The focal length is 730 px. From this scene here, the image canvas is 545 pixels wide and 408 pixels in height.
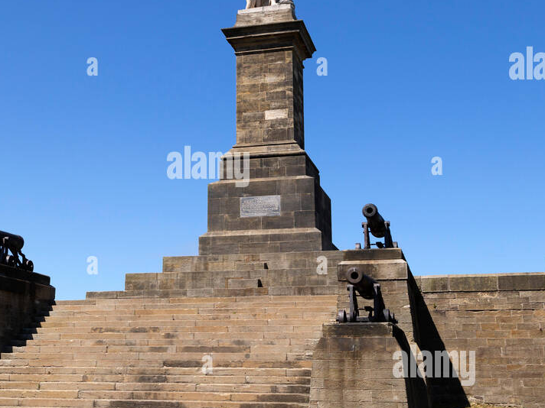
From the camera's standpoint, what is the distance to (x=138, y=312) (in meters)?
18.1

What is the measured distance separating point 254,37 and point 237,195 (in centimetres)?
516

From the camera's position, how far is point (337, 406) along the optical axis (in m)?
12.6

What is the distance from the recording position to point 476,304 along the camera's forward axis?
19.5m

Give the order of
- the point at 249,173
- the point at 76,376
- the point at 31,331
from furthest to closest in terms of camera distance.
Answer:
the point at 249,173 → the point at 31,331 → the point at 76,376

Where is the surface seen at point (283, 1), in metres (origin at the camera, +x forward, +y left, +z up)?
(23.98, -0.34, 6.58)

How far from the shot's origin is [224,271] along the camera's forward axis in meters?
20.3

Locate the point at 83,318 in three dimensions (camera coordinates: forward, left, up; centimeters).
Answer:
(1857, 487, -297)

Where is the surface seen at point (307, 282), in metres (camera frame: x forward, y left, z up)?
(19.14, -0.88, -2.03)

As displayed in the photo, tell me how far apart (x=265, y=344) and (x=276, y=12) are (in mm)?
12145

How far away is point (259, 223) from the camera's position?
2233cm

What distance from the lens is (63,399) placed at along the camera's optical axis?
14.6m

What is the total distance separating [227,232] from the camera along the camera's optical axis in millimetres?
22296

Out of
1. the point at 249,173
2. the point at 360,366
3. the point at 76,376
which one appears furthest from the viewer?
the point at 249,173

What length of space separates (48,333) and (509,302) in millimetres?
11734

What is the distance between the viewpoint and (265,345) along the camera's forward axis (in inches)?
620

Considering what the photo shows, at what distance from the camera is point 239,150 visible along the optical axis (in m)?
23.2

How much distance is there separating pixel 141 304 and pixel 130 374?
135 inches

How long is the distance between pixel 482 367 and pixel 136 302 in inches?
349

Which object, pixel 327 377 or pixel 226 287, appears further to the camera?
pixel 226 287

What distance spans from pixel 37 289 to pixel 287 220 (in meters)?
7.55

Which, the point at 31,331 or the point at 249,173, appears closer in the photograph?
the point at 31,331

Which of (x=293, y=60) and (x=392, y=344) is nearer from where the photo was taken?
(x=392, y=344)
